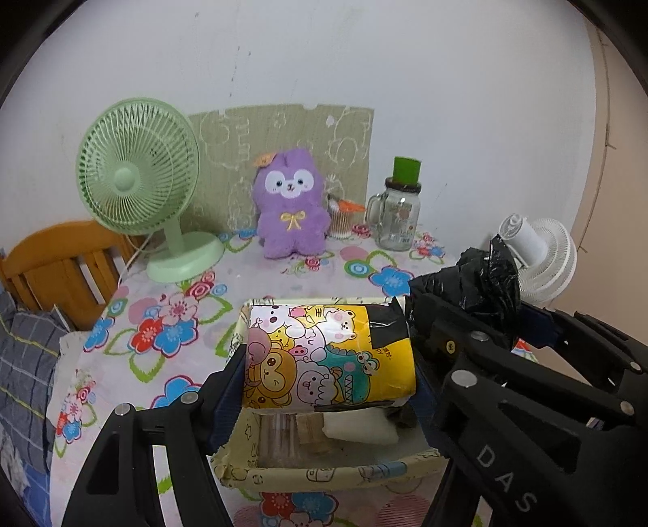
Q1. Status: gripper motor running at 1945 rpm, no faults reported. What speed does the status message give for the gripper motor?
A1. The gripper motor is running at 1945 rpm.

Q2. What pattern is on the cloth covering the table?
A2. The tablecloth has a colourful floral pattern.

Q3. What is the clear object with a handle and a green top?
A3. It is a clear jar-style mug with a handle.

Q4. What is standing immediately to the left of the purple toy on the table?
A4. A light green fan stands to the left of the purple toy.

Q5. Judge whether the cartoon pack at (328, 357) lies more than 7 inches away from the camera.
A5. Nope.

